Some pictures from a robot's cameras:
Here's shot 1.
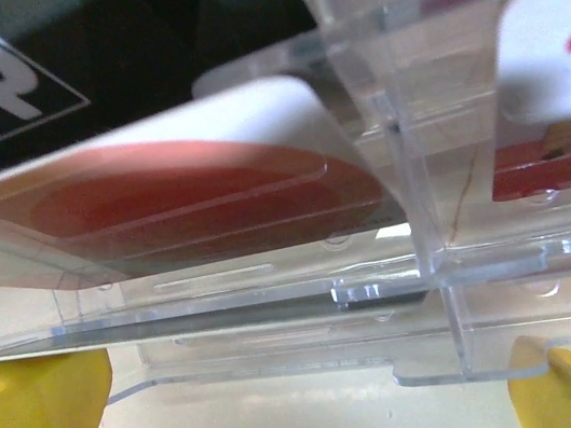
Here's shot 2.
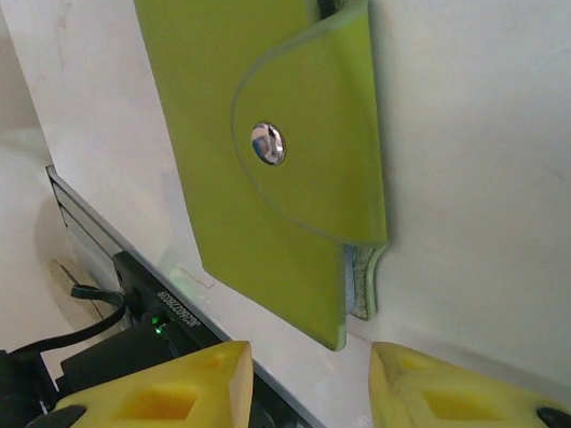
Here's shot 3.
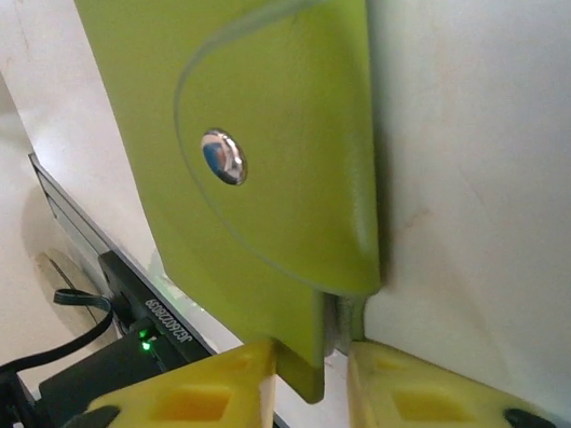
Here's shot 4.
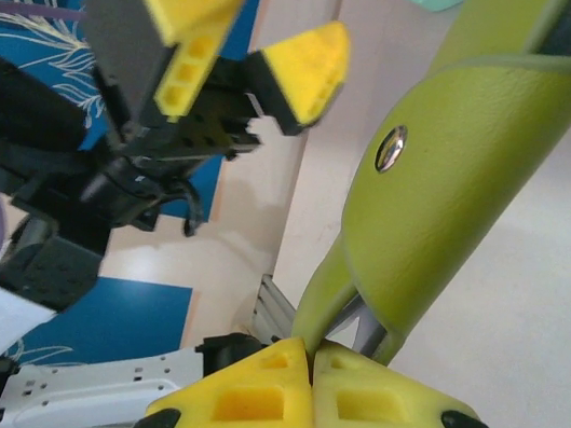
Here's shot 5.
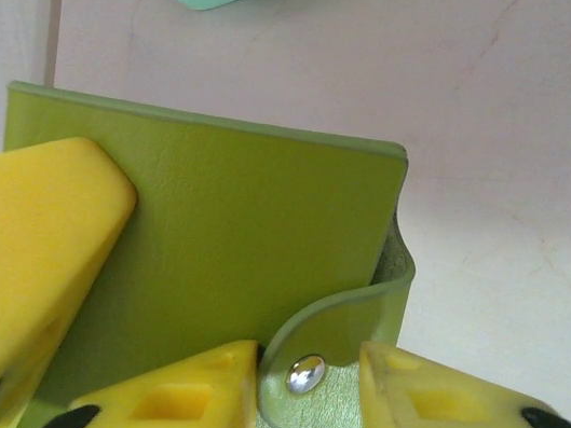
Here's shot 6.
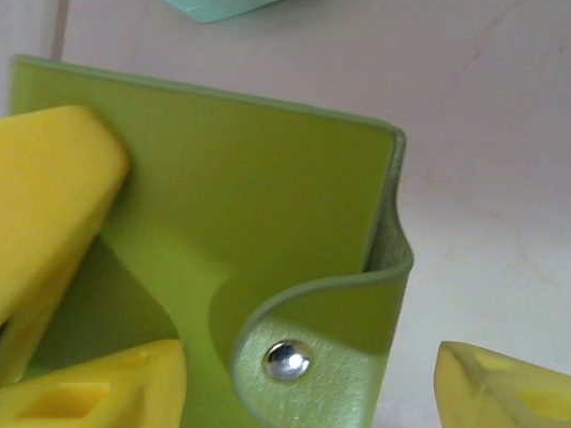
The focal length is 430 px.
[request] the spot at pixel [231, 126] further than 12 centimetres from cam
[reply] nope
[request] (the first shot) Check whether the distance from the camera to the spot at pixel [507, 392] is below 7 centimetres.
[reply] nope
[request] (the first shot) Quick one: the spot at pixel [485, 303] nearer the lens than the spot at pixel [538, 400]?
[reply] nope
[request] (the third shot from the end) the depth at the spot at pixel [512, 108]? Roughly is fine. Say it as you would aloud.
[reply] six centimetres
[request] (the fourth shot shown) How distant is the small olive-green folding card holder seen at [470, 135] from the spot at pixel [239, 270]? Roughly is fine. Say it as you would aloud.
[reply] seventy-four centimetres
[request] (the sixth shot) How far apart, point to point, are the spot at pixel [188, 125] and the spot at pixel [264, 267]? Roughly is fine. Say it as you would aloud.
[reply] three centimetres
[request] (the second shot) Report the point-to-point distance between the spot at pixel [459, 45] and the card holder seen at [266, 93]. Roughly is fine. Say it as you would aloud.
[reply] four centimetres
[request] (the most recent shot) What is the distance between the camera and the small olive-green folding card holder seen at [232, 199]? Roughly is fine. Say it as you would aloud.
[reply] eight centimetres
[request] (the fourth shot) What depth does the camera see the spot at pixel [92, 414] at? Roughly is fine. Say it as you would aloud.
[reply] forty-two centimetres
